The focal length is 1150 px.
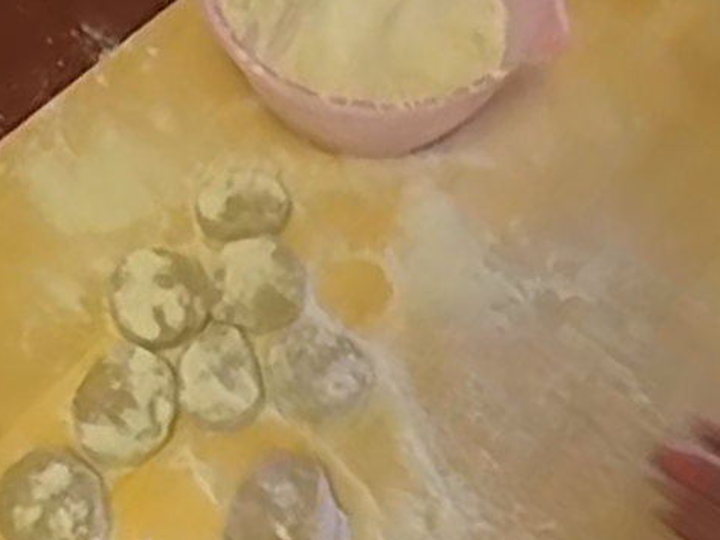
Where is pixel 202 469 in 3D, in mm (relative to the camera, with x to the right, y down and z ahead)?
(-65, 82, 471)

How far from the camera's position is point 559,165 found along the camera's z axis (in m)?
0.542

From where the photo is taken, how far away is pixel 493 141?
0.546 metres

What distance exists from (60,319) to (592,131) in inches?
10.35

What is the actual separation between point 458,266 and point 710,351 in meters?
0.113

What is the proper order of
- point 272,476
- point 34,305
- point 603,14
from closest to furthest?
point 272,476 → point 34,305 → point 603,14

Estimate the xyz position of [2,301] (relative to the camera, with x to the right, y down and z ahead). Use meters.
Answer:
(-0.158, 0.014, 0.497)

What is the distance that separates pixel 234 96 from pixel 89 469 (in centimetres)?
18.7

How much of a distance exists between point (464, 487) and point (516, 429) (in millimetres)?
34

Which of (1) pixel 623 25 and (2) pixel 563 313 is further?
(1) pixel 623 25

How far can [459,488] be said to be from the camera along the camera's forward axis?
1.552 ft

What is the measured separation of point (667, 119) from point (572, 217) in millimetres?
73

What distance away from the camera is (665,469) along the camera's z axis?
46.9cm

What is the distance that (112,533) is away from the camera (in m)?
0.454

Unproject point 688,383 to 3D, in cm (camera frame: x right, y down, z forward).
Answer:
(13.9, 4.8, 49.6)

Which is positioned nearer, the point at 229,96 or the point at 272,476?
the point at 272,476

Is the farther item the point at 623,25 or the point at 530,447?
the point at 623,25

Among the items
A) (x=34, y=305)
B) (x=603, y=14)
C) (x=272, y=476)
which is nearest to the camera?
(x=272, y=476)

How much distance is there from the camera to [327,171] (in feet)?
1.748

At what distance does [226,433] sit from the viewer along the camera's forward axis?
1.553ft

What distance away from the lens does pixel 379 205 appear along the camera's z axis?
529 millimetres

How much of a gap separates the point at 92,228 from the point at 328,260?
0.108 m

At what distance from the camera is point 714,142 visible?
55.3 cm
